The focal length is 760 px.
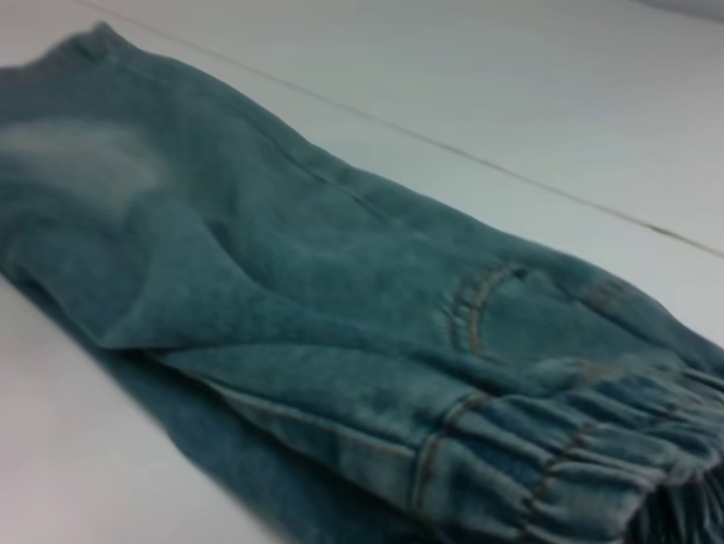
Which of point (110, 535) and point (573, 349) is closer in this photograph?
point (110, 535)

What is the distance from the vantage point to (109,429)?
0.244m

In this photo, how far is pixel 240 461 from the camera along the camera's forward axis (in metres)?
0.234

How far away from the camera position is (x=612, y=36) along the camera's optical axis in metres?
0.792

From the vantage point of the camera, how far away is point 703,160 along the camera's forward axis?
49.9 centimetres

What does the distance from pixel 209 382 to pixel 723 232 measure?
0.961ft

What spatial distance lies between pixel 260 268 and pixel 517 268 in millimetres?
98

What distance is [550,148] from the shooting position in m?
0.494

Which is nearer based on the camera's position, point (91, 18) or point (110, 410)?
point (110, 410)

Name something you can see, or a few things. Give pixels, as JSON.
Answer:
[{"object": "waistband", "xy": [574, 456]}]

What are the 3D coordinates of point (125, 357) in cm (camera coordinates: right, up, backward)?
(-8.3, -3.0, -27.4)

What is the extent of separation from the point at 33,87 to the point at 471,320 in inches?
12.88

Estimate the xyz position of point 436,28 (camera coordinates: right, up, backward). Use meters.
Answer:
(0.074, 0.240, -0.756)

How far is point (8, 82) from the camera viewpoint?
0.465 metres

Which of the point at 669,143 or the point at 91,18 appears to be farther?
the point at 91,18

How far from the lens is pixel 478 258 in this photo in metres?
0.297

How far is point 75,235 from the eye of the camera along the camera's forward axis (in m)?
0.306

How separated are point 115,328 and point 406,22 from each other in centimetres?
57.8
